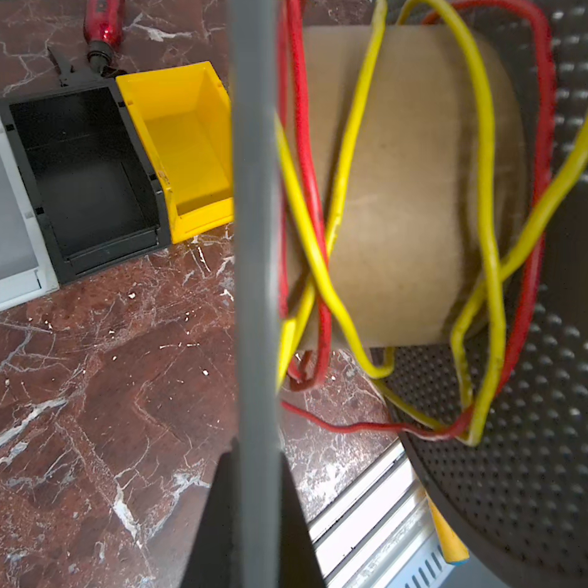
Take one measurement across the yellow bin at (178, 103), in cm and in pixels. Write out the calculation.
Physical span ≈ 18.7 cm
Edges: (165, 69), (219, 225)
Span in pixels = sqrt((219 - 165)^2 + (225 - 69)^2) = 165 px
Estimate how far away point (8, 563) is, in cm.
35.9
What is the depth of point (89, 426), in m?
0.41
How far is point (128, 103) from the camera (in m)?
0.47
